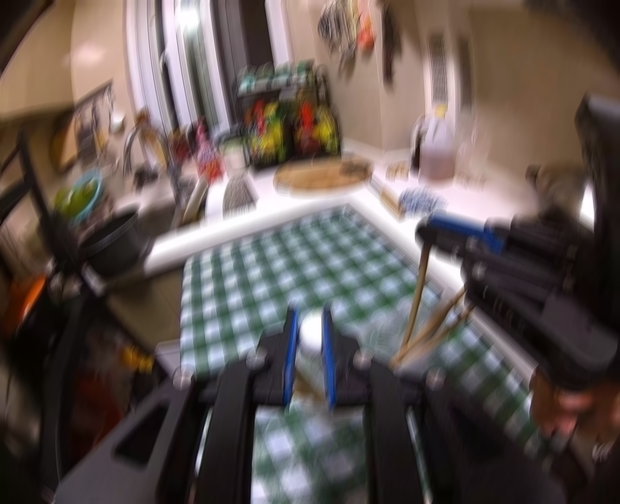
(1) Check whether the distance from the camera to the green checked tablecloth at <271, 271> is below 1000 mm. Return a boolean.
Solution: True
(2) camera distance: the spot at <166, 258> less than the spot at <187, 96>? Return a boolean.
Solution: True
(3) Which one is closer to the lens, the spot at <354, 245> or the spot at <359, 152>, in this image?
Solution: The spot at <354, 245>
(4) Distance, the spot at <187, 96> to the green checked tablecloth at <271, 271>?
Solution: 985 mm
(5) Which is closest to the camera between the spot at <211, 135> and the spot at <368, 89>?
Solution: The spot at <368, 89>
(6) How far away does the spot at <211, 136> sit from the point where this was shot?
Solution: 992 mm
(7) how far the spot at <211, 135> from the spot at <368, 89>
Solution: 754 mm
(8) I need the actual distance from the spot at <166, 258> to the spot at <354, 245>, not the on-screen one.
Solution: 486 mm
